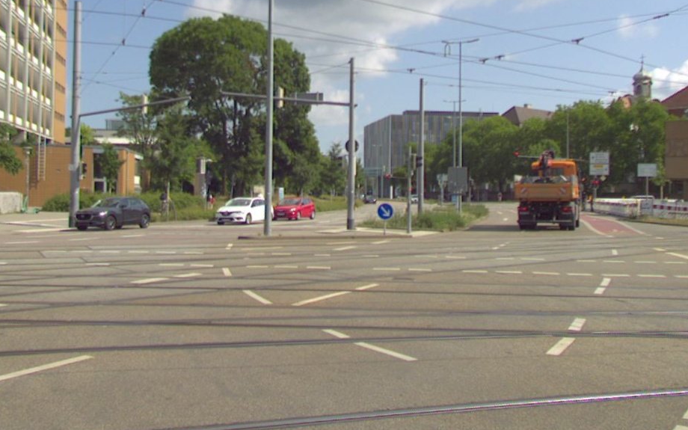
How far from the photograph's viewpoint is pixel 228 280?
14493 mm

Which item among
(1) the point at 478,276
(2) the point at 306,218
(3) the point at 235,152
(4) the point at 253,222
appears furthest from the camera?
(3) the point at 235,152

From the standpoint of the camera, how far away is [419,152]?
123 feet

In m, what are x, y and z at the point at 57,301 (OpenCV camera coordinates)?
(-4.42, 1.30, 11.23)

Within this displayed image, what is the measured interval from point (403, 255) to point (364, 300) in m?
9.27

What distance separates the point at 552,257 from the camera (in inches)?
850

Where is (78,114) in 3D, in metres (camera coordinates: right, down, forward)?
(-13.00, -4.73, 35.23)

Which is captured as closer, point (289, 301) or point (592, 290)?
point (289, 301)

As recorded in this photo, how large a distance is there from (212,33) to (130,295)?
66059mm

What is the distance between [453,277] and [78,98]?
2555 cm

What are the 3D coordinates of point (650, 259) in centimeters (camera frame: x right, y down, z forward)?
(841, 115, 2161)

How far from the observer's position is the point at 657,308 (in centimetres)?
1183

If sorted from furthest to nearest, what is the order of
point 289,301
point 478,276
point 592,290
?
point 478,276, point 592,290, point 289,301

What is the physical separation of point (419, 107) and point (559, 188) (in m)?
7.91

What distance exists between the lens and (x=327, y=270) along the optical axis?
16.7 meters

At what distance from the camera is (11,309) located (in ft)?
33.4

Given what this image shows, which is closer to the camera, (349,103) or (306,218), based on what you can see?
(349,103)

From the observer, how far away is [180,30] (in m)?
77.2

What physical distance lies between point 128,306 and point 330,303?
3087 mm

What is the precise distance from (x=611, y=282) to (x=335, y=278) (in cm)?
544

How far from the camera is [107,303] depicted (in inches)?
432

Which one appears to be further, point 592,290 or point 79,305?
point 592,290

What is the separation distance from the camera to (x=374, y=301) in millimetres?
11766
